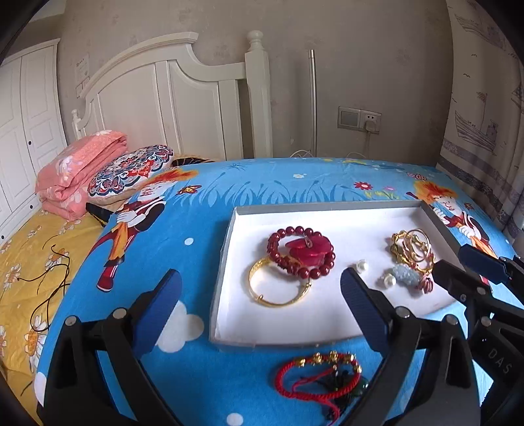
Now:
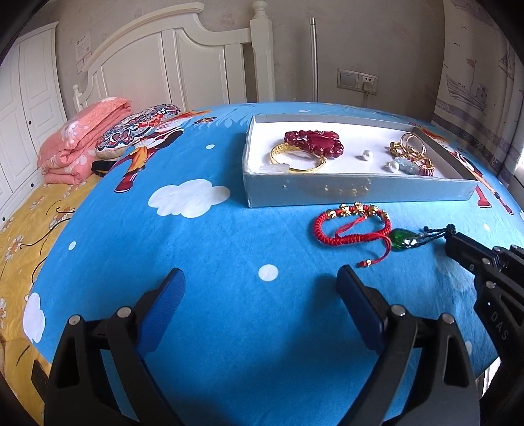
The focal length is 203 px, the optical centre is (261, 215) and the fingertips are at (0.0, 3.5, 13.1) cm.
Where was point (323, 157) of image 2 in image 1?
[308, 279]
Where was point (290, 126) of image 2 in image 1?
[276, 222]
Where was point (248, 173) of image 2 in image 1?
[216, 338]
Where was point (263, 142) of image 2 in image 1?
[244, 246]
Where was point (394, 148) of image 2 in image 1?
[395, 244]
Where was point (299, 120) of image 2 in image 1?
[288, 210]
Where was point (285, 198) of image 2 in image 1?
[257, 348]
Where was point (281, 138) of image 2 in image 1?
[264, 245]
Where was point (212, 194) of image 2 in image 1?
[186, 325]
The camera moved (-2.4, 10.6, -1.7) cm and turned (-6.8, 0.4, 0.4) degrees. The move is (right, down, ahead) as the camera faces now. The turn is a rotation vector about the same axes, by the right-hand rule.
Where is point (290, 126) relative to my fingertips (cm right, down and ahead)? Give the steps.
Match in image 1: (276, 222)
Lens distortion: too large to triangulate
Depth ≈ 27.4 cm
Right of the camera ≈ 4.3 cm
Down from the camera ≈ -13.0 cm
From the fingertips = (right, down, depth) - fingertips = (4.3, -13.0, 27.4) - (0.0, 3.5, 13.1) = (4.3, -16.5, 14.3) cm
If I closed now, would that point be between the fingertips? no
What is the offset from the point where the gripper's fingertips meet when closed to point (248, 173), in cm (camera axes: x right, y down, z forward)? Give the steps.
Match in image 1: (216, 338)
Lens distortion: too large to triangulate
Depth ≈ 14.9 cm
Right of the camera = (x - centre x) × depth / focal length = (248 - 261) × 14.9 / 203 = -1.0 cm
Down from the camera = (y - centre y) × depth / focal length = (173 - 215) × 14.9 / 203 = -3.1 cm
From the fingertips = (right, down, depth) - fingertips = (-1.0, -3.1, 14.9) - (0.0, 3.5, 13.1) = (-1.0, -6.6, 1.8) cm
If I closed now, would that point be between the fingertips? no
